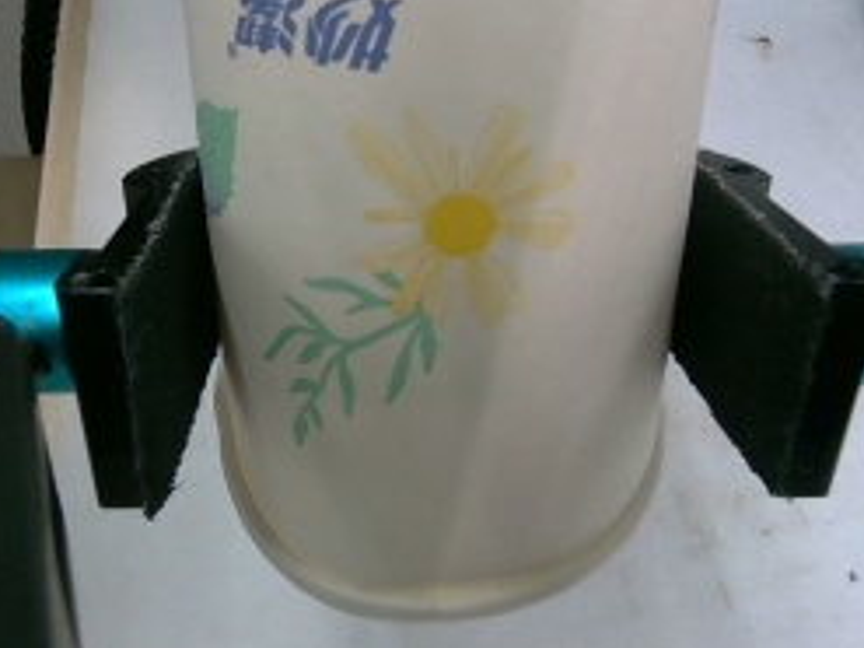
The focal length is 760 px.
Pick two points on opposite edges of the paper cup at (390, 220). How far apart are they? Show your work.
True size ≈ 5.5 cm
Edge pixels: (211, 220), (683, 220)
Size in pixels = 683 − 211 = 472 px
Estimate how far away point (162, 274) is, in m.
0.086
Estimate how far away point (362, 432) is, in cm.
8.9
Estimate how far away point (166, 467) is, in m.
0.087
